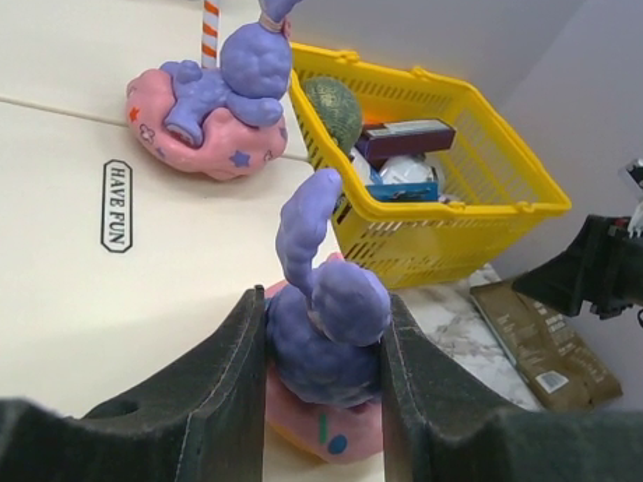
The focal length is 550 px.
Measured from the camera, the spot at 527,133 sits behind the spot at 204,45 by 854 mm.
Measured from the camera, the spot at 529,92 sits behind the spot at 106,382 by 913 mm.
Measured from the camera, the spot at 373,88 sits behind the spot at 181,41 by 622 mm.
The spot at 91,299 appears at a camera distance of 167 mm.
